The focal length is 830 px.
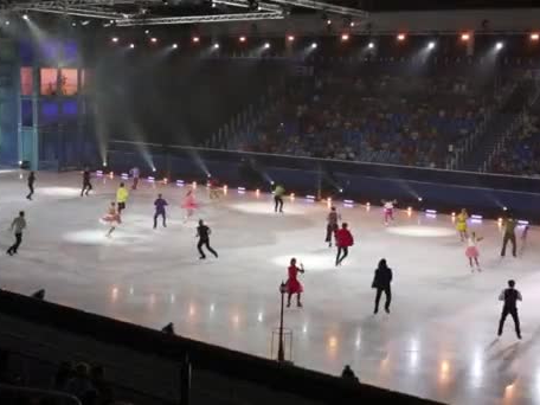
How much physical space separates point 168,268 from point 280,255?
3564mm

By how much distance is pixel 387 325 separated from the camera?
1613 cm

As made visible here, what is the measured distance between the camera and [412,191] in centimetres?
3312

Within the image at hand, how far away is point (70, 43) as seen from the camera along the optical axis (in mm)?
43206

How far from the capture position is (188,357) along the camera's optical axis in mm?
5459

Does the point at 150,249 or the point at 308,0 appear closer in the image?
the point at 150,249

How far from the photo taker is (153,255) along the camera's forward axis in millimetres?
22299

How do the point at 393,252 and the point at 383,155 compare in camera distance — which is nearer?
the point at 393,252

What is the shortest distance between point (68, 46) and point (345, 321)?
31173 millimetres

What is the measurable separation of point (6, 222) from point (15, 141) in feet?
61.9

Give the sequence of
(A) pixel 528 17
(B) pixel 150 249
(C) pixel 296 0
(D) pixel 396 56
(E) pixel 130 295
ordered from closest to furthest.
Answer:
(E) pixel 130 295
(B) pixel 150 249
(C) pixel 296 0
(A) pixel 528 17
(D) pixel 396 56

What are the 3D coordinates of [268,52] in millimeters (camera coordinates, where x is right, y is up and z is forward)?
(-97, 8231, 45531)

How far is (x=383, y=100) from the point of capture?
43.5m

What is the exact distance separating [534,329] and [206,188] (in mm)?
23133

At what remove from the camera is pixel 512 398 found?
12.2 meters

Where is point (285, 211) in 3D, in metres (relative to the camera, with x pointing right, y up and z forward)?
(0.60, -0.34, 31.28)

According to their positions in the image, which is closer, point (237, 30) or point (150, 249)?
point (150, 249)

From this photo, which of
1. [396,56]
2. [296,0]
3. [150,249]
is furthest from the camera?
[396,56]

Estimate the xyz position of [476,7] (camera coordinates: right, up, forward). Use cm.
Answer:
(913, 861, 3666)

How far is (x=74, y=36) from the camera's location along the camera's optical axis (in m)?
43.3

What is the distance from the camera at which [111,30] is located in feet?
148

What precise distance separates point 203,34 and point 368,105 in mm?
9861

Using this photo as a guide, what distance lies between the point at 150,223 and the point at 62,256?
5.97 metres
